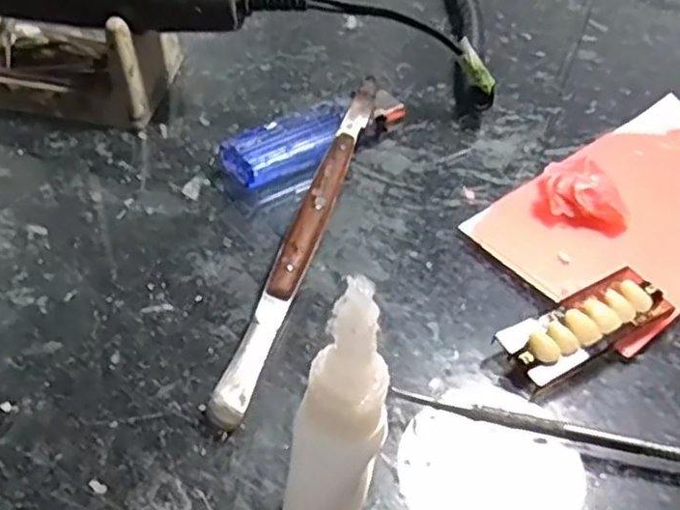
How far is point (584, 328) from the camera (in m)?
0.23
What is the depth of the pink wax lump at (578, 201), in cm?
27.6
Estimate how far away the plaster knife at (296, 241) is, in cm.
25.9
